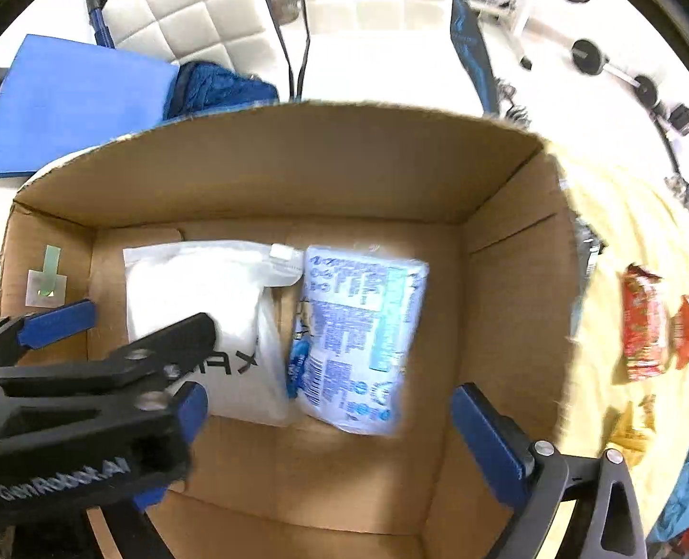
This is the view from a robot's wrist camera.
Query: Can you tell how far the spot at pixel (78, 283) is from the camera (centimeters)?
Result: Somewhere near 16.9 centimeters.
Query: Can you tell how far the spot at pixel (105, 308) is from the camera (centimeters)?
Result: Somewhere near 18.6 centimeters.
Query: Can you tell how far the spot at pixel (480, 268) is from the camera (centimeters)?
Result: Somewhere near 15.2 centimeters.
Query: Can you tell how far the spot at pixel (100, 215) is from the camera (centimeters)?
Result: Somewhere near 16.1 centimeters.
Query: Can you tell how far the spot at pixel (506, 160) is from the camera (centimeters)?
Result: Somewhere near 10.1 centimeters.
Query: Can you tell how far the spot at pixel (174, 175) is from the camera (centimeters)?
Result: Somewhere near 12.7 centimeters.
